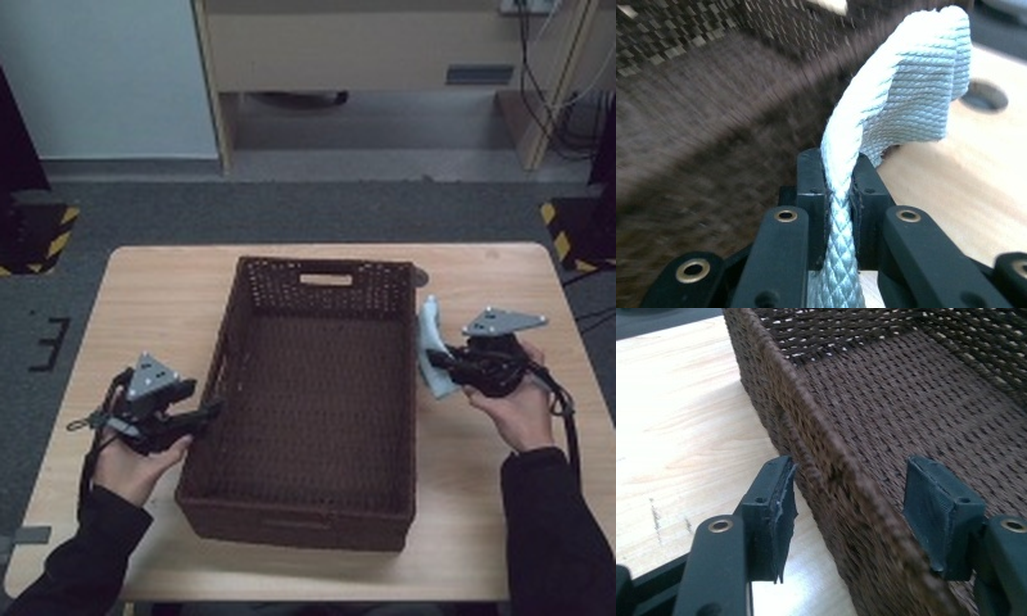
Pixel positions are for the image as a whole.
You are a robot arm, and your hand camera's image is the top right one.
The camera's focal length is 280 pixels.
Based on this photo, what's the distance between pixel x=887, y=160 and pixel x=806, y=164? Measure in centimeters. A rough figure will do. -> 16
Work out how far pixel x=887, y=160 is from the camera's viewpoint. Measure in centimeters. A rough figure will do. -> 24
Depth difference? pixel x=946, y=203 vs. pixel x=787, y=214. Measure in centimeters. A rough figure will do. -> 14
Depth check: which is nearer the camera, pixel x=806, y=164 or pixel x=1017, y=27? -> pixel x=806, y=164
Depth of pixel x=888, y=202 from the viewer? Measure in centimeters. A rough figure will do. -> 8
Work out how far pixel x=981, y=29 is from the camera's viewpoint. Measure in centimeters. A rough figure will do. -> 150
